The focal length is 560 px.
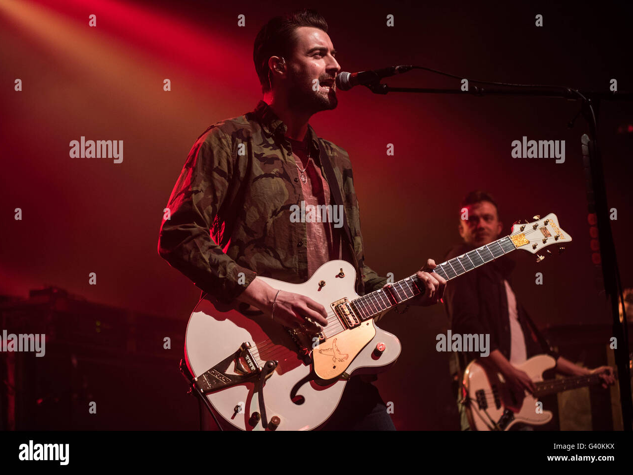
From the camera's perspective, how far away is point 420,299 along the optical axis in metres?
2.77

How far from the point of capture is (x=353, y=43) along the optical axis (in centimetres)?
413

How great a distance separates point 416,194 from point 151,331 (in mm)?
2414

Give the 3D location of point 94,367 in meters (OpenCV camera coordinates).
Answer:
(-1.61, 0.94, 4.07)

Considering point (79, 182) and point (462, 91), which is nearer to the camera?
point (462, 91)

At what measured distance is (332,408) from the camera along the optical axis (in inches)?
95.7

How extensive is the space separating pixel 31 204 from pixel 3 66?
3.20 feet

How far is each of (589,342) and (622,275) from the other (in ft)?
2.22

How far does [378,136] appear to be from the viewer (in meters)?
4.54

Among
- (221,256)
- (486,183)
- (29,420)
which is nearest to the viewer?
(221,256)

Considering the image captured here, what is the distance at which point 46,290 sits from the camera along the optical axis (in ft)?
12.1

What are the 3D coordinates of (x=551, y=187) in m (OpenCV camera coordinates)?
(2.08, -0.44, 4.93)

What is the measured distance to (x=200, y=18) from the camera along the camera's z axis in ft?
13.0

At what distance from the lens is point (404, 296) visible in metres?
2.75

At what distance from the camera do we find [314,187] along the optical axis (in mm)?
2834

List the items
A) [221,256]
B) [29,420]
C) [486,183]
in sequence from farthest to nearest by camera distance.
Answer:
[486,183] → [29,420] → [221,256]

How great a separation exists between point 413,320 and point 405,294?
2.39 m

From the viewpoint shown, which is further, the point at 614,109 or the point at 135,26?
the point at 614,109

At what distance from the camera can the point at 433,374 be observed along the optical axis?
16.6 ft

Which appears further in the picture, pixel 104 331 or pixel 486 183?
pixel 486 183

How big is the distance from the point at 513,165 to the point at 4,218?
13.2ft

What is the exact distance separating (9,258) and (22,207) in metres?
0.36

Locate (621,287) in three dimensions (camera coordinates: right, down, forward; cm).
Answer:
(137, 23, 252)
